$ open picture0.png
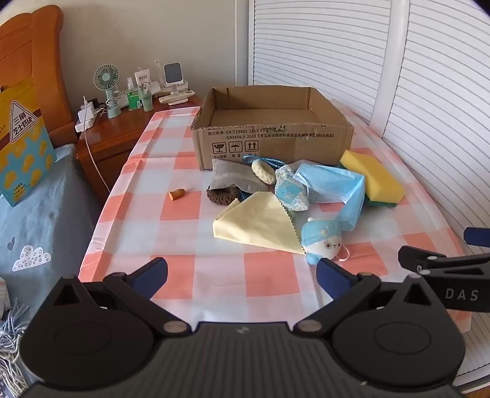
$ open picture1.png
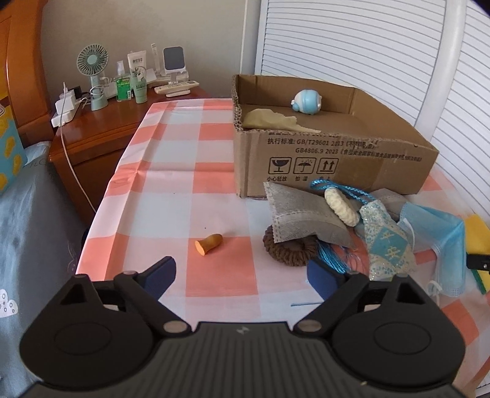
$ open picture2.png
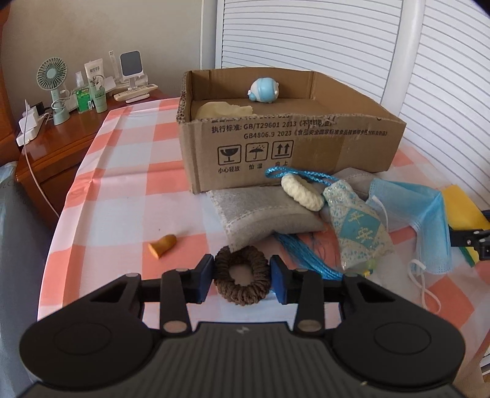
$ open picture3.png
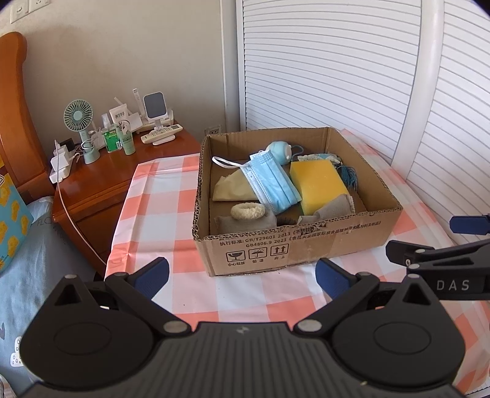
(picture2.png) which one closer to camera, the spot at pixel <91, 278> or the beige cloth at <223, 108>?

spot at pixel <91, 278>

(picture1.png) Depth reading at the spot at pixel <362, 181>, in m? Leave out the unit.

0.219

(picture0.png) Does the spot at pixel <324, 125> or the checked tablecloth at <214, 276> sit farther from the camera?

spot at pixel <324, 125>

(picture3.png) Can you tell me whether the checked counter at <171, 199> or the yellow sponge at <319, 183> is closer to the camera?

yellow sponge

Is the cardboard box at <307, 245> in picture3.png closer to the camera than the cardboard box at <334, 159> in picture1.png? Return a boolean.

false

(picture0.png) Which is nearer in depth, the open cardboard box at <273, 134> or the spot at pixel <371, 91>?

open cardboard box at <273, 134>

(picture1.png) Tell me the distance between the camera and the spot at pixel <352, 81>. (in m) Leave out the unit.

0.531

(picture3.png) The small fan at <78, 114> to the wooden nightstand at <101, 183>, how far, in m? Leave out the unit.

0.253

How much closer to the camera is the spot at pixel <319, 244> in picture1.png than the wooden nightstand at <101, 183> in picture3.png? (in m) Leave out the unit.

0.327

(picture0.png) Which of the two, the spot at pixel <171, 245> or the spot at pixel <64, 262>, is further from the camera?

spot at pixel <64, 262>

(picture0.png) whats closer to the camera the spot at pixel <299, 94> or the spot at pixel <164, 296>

spot at pixel <164, 296>

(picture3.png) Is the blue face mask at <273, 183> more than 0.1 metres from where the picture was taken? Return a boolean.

true

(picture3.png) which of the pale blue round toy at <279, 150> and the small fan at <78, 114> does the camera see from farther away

small fan

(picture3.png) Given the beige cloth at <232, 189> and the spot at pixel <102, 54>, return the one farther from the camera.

spot at pixel <102, 54>

